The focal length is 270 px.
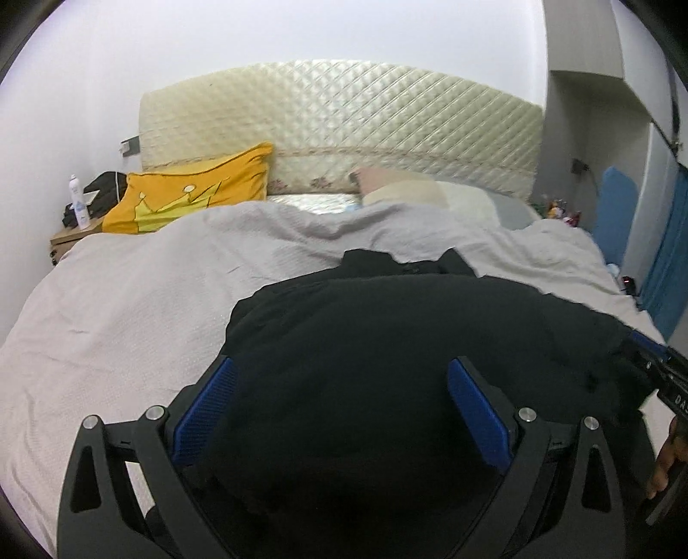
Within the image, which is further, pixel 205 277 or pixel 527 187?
pixel 527 187

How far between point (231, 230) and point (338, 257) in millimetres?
199

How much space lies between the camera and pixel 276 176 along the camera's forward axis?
840 millimetres

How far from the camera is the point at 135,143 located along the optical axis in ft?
2.50

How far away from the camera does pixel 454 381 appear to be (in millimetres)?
108

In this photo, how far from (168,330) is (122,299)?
13.4cm

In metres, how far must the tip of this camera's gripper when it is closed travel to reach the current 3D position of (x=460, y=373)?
0.06

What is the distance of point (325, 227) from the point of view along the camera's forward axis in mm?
469

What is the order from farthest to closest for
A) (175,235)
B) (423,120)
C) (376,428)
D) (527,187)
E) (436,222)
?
(527,187)
(423,120)
(436,222)
(175,235)
(376,428)

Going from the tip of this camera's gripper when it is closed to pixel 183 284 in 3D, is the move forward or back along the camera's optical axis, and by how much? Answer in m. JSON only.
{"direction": "forward", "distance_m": 0.226}

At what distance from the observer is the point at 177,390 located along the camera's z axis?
24.4 centimetres

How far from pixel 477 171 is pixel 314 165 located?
1.992 feet

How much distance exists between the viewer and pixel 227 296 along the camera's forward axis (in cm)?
35.7

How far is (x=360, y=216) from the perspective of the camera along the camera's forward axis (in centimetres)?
49.0

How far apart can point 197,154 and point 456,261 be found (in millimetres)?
887

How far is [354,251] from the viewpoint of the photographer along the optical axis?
412 millimetres

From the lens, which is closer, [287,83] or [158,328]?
[158,328]

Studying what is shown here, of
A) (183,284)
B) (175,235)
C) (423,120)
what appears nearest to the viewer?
(183,284)

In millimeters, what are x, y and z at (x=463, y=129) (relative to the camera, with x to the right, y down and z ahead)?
(440, -556, 760)

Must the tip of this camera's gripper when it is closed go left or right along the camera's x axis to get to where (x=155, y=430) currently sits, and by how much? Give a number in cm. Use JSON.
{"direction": "left", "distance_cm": 5.8}

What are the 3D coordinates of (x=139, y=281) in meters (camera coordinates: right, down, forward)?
(-0.338, -0.006, 0.353)

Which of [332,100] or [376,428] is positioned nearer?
[376,428]

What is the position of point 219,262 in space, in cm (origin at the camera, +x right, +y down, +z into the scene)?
(-19.3, -3.5, 39.5)

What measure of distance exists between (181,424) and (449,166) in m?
1.01

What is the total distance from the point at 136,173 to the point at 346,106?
791 millimetres

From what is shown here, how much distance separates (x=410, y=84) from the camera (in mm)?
685

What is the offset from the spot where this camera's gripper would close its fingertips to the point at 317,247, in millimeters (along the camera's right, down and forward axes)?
(-39, -99, 327)
